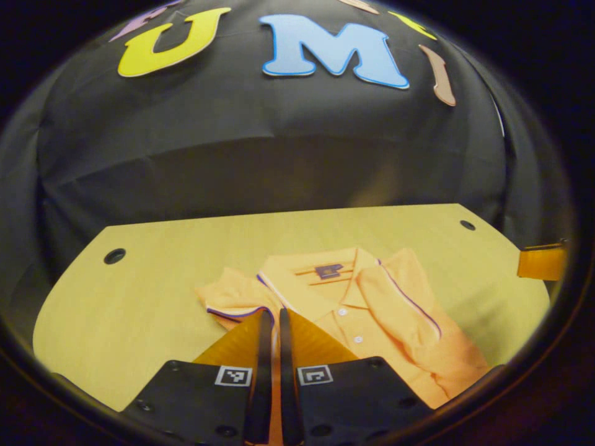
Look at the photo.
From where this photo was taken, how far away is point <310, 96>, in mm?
357 mm
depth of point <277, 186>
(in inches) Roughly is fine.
17 in
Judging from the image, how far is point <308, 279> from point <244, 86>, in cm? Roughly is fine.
44 cm
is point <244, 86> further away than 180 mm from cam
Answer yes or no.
Yes
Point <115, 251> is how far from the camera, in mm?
272 mm
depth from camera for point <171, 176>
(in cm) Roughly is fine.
38 cm
